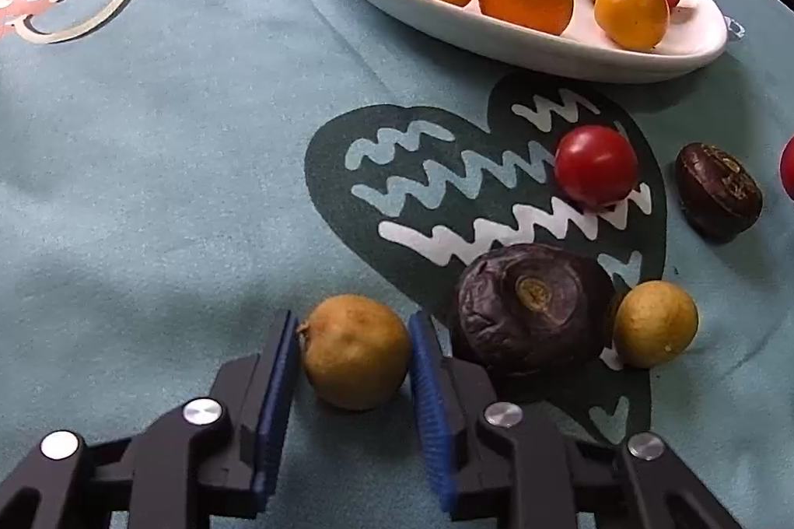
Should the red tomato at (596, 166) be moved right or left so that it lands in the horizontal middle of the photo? left
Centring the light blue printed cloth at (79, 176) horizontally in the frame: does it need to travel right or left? right
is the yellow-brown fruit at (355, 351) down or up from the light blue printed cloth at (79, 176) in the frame down
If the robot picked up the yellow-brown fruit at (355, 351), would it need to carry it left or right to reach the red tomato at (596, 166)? right
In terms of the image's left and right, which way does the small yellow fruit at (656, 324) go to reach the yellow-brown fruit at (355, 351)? left
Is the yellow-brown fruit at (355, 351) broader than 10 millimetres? yes
